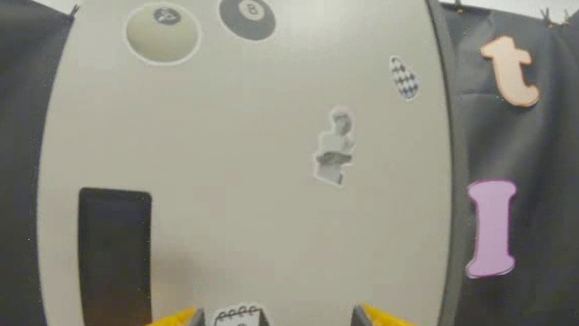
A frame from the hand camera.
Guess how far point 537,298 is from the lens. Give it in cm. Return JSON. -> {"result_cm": 75.3}
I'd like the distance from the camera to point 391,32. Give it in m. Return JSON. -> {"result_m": 0.324}
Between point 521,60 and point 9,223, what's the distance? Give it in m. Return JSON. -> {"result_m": 1.769}
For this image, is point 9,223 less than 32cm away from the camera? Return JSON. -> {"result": false}
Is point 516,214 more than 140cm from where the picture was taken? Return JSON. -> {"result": false}
